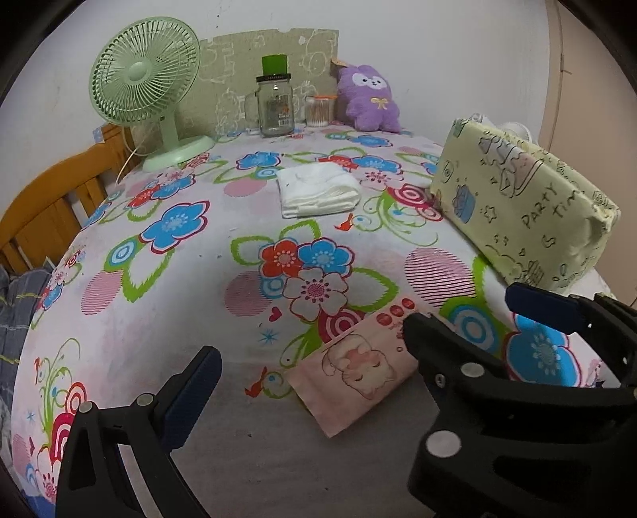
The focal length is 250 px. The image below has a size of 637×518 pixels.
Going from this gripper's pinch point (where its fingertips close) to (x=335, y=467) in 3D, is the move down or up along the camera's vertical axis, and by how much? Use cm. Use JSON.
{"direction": "down", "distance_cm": 4.9}

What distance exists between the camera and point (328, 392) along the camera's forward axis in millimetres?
104

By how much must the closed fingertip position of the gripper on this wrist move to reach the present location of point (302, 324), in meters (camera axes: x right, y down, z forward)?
(-0.010, -0.008, 0.008)

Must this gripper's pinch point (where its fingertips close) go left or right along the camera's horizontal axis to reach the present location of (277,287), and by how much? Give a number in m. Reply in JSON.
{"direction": "left", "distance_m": 0.028}

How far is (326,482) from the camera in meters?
0.080

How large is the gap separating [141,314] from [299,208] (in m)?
0.155

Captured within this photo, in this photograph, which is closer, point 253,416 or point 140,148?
point 253,416

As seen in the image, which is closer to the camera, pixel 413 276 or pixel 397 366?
pixel 397 366

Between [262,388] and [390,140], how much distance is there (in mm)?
484

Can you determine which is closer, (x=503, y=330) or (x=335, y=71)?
(x=503, y=330)

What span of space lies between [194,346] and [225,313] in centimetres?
2.9

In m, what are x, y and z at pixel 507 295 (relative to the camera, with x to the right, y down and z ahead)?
(0.115, 0.010, 0.119)

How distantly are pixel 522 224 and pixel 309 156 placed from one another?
0.304 metres

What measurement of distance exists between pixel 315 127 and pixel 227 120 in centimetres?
22.8

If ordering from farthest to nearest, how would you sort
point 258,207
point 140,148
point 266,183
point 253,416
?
point 140,148 > point 266,183 > point 258,207 > point 253,416

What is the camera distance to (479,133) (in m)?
0.138

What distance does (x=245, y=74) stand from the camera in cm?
42.1

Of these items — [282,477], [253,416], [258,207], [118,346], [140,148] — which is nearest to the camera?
[282,477]

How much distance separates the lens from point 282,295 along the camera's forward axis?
0.153 metres

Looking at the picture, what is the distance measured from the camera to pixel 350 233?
0.197 metres

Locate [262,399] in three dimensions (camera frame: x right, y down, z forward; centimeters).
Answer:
(-2.9, 5.9, 10.8)

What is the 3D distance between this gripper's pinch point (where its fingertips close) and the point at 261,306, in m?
0.044

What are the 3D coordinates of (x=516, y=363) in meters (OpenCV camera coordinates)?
(0.123, 0.053, 0.111)

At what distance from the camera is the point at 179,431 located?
0.064 meters

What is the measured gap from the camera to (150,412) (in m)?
0.058

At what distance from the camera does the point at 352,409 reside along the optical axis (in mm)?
100

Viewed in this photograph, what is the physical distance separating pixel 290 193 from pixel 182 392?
0.183 metres
